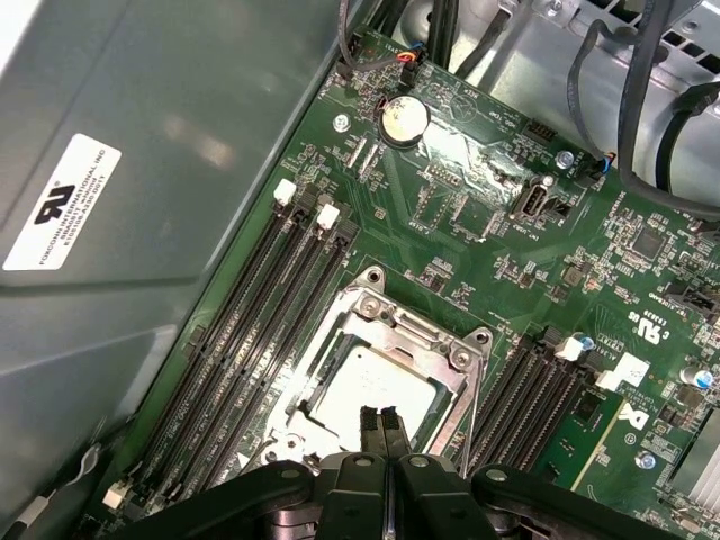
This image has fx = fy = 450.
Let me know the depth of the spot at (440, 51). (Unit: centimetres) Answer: Maybe 21.0 centimetres.
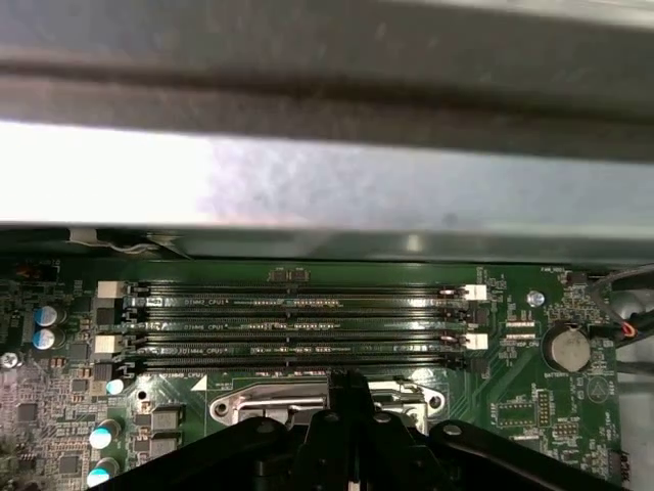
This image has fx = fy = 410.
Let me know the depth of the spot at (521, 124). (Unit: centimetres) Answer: Maybe 3.4 centimetres.
